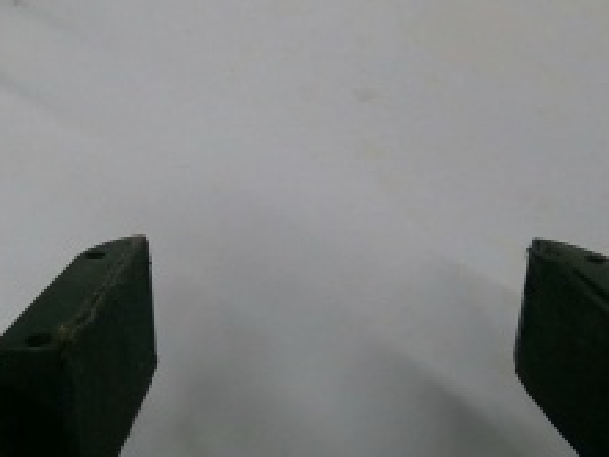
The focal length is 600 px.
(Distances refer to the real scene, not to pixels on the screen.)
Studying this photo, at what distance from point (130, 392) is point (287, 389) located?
0.142 feet

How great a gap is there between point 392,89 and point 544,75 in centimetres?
4.7

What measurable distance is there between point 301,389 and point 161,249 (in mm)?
46

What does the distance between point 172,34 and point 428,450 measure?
13.7 centimetres

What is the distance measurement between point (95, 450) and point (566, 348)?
2.57 inches

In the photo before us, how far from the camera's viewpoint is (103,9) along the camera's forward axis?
18.7 cm

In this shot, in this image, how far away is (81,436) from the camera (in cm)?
6.7

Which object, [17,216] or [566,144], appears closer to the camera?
[17,216]

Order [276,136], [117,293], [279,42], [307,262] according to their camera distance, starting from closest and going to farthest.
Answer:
[117,293]
[307,262]
[276,136]
[279,42]

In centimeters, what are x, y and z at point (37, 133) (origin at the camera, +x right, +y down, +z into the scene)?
(-7.0, -2.5, 15.6)

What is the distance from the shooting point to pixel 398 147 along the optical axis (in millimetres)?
160

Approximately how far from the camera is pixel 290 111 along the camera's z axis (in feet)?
0.543

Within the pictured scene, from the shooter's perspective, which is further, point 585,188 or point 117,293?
point 585,188

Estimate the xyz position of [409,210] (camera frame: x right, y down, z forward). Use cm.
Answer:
(2.6, -0.4, 14.8)

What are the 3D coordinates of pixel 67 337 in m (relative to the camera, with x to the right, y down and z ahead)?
(-0.027, 0.012, 0.066)

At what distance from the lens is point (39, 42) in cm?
17.7

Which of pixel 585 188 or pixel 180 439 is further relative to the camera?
pixel 585 188

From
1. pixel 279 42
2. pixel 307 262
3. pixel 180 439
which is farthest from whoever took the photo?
pixel 279 42

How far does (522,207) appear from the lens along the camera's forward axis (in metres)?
0.151

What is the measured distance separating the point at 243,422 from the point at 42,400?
0.057 metres

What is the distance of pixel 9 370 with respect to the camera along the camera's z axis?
0.211ft

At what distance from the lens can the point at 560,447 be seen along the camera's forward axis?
117 mm

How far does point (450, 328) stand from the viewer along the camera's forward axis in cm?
13.0
